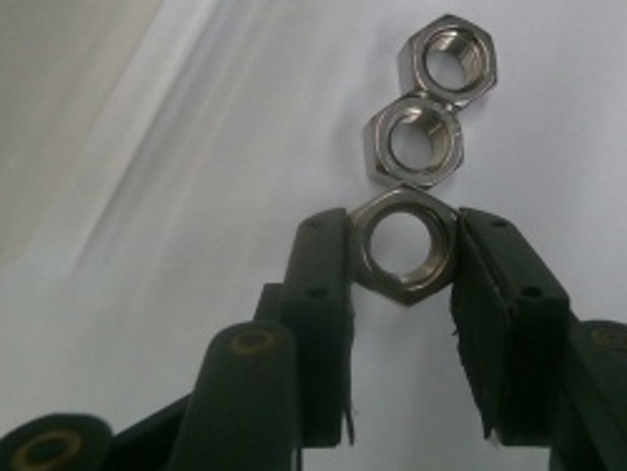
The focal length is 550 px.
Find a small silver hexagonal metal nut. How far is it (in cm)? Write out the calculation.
Pixel: (415, 113)
Edge pixels: (364, 142), (462, 142)
Span in the image = 462 - 364 = 98 px
Physical span: about 2.2 cm
Distance = focal length * physical span / span in the image = 550 * 2.2 / 98 = 12.3 cm
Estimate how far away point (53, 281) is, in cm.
12.0
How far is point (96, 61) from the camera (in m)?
0.122
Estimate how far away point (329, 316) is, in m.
0.075
